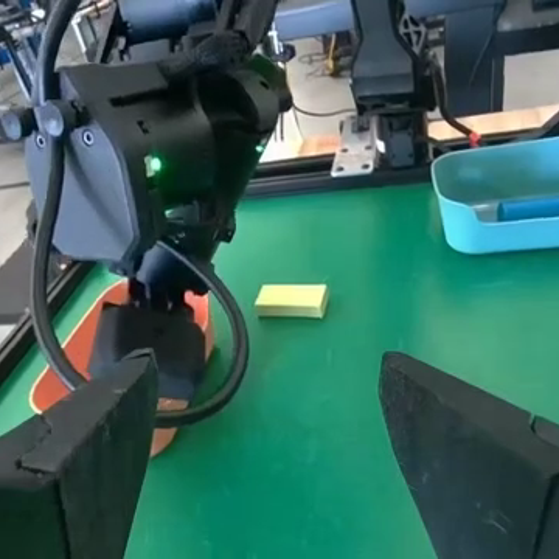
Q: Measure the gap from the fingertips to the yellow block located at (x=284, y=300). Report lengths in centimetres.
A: My estimate: 34.3cm.
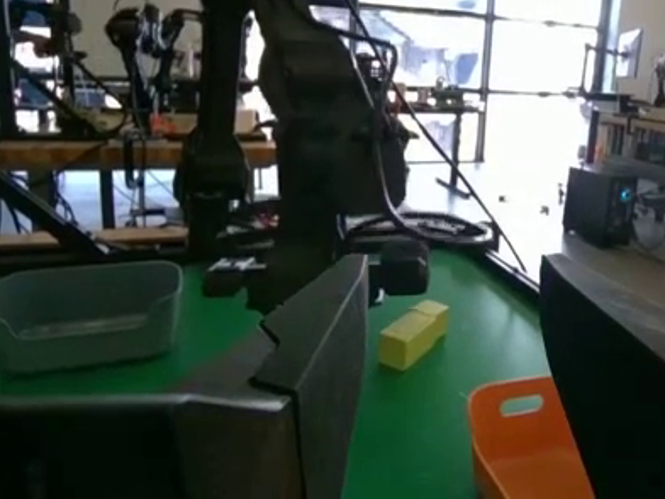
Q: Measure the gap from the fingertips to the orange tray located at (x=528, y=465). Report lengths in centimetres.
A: My estimate: 32.1cm.
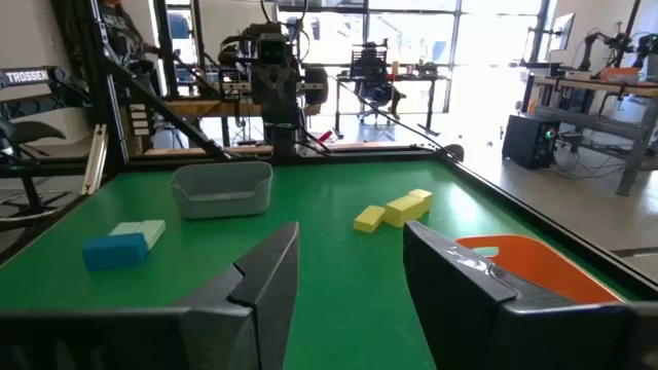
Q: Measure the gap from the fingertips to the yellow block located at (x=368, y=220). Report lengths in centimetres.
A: My estimate: 38.5cm.
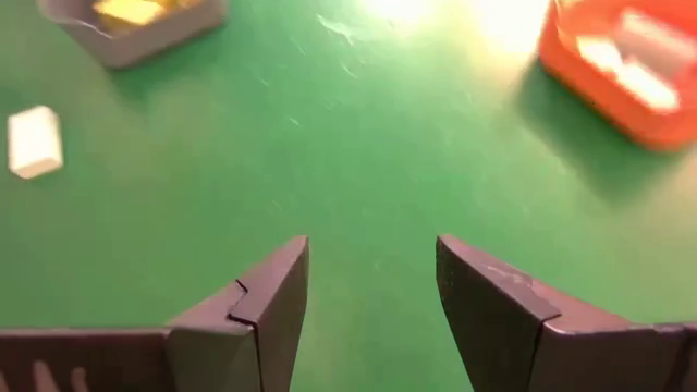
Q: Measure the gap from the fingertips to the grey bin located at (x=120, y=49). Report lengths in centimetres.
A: My estimate: 33.7cm.
